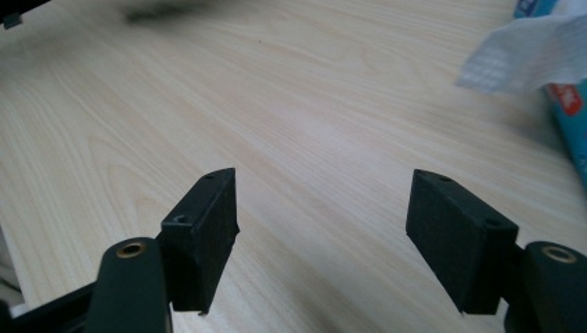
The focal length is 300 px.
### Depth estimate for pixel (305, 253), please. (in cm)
around 13.7 centimetres

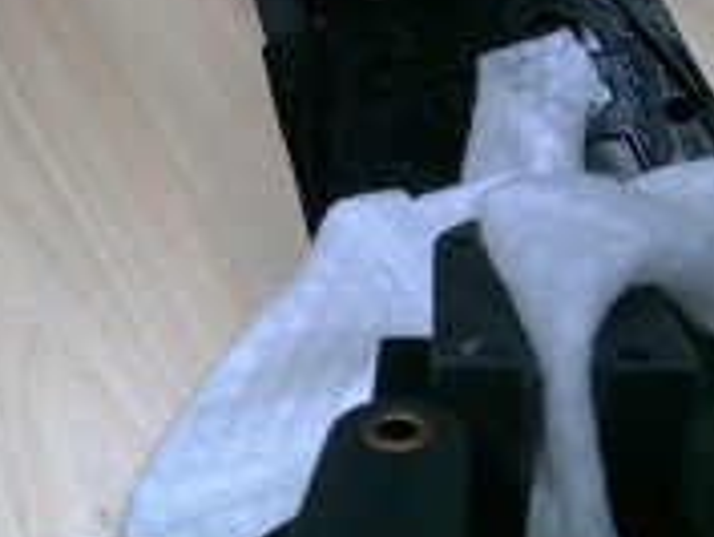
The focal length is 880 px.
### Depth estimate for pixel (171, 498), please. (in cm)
around 9.1 centimetres

